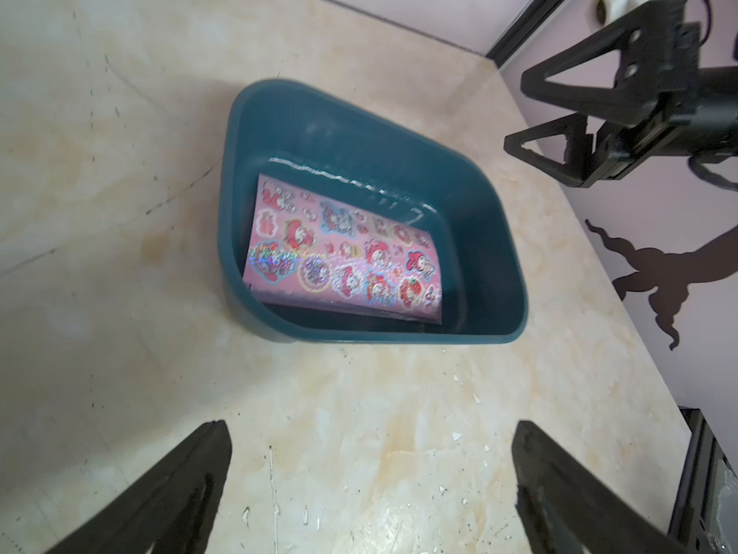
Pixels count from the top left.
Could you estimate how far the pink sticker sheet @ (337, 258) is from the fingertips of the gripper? 162 millimeters
